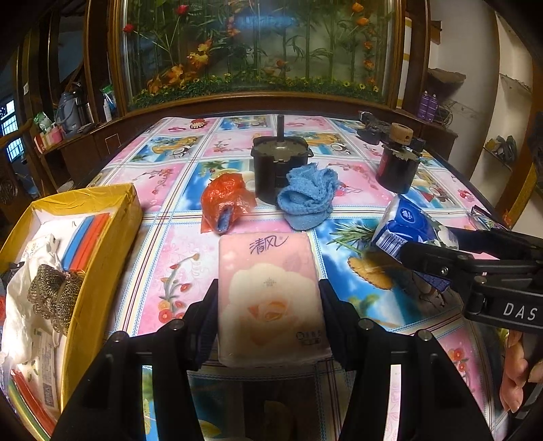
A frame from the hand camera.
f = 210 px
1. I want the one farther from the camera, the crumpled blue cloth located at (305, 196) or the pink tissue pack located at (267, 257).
the crumpled blue cloth
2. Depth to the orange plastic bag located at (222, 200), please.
18.6 centimeters
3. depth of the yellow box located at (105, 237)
13.5 centimeters
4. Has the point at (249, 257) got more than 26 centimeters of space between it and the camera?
no
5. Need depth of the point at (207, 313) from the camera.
8.8 centimeters
